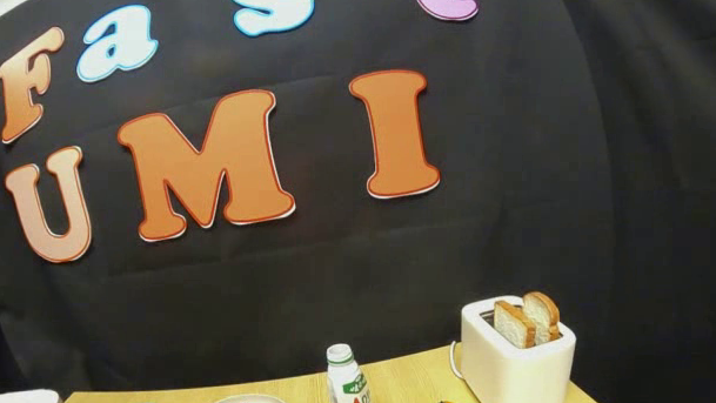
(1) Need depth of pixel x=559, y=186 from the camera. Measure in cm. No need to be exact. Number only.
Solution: 83
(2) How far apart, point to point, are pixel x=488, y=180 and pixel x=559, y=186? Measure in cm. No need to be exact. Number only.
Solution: 20
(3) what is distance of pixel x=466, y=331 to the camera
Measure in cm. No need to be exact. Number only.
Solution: 55
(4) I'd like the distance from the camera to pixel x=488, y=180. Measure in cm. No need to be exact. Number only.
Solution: 81
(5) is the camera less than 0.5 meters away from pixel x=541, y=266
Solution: no
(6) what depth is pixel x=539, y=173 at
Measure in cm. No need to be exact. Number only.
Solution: 82
